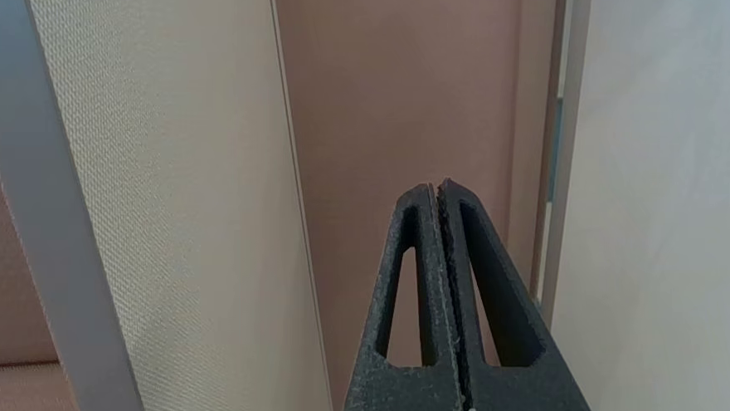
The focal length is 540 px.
Q1. Say which is more distant from the camera: the spot at pixel 352,320 or the spot at pixel 374,61.
1: the spot at pixel 352,320
2: the spot at pixel 374,61
A1. 1

Q2. Please tell me the depth of the spot at pixel 532,168 as seen from the camera.
1: 176 mm
2: 321 mm
3: 586 mm
A2. 3

Q3. depth of the spot at pixel 469,112
1: 574 mm
2: 308 mm
A3. 1

Q4. Between the spot at pixel 50,102 and the spot at pixel 345,277, which is at greater depth?
1: the spot at pixel 50,102
2: the spot at pixel 345,277
A4. 2

Q5. Does the spot at pixel 631,2 fall at a range of less than 370 mm from the camera?
1: Yes
2: No
A5. 2

